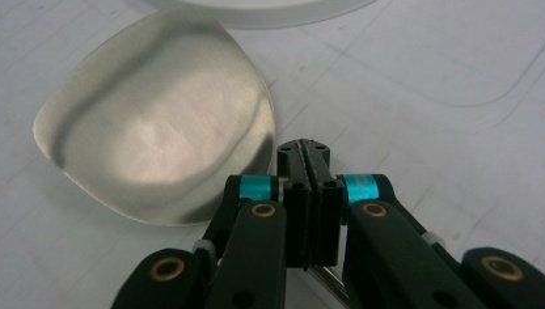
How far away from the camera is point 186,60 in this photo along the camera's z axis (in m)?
0.13

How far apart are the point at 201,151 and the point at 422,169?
0.289ft

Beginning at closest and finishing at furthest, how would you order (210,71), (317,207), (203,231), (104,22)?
1. (317,207)
2. (203,231)
3. (210,71)
4. (104,22)

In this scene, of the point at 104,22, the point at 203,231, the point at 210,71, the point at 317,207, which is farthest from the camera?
the point at 104,22

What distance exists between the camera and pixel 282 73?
0.431 feet

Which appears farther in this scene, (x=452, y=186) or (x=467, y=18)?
(x=467, y=18)

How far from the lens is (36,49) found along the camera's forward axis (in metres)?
0.15

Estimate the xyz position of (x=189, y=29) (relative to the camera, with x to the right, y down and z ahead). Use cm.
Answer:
(-3.9, -5.8, 13.2)

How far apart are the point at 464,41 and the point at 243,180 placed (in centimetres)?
12.2

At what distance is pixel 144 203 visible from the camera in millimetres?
114

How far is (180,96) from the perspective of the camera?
0.12 metres

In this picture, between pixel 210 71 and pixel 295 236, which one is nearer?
pixel 295 236

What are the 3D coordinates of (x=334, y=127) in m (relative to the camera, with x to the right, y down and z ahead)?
(0.026, -0.011, 0.120)

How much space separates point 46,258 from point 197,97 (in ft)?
0.28

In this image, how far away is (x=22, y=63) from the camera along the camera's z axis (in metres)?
0.15

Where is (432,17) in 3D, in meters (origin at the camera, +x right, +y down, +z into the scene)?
(0.077, -0.066, 0.136)

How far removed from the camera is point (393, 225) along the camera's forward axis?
64 millimetres

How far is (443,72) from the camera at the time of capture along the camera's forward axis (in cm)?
12.5

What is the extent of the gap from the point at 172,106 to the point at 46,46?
0.296ft

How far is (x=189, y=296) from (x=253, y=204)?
27 mm

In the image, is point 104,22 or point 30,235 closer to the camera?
point 30,235

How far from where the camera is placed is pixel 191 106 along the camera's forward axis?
0.402 feet

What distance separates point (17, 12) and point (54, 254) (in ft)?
0.48
